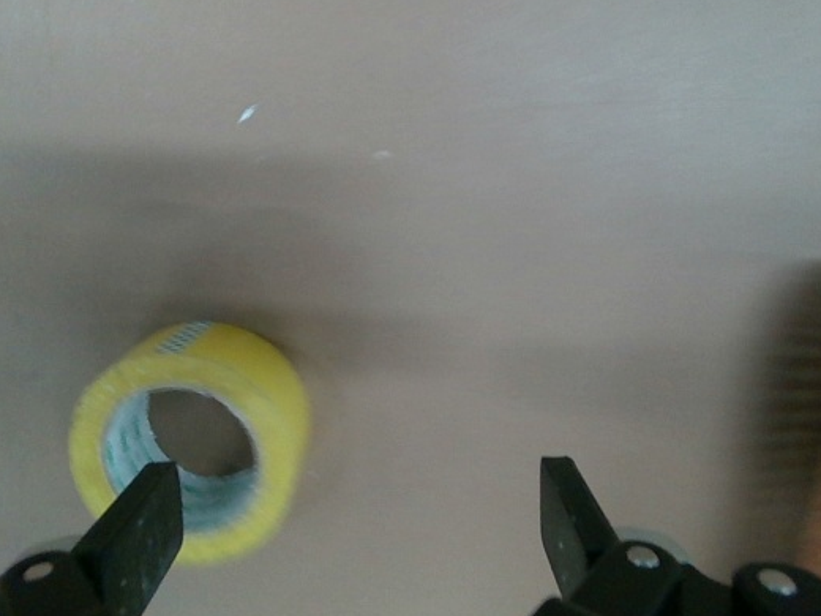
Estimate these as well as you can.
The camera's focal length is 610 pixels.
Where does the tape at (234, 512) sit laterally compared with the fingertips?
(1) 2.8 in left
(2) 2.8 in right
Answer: 1
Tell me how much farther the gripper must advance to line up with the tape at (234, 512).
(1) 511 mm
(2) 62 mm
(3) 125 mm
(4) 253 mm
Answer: 3
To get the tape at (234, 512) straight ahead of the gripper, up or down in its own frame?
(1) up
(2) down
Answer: 2
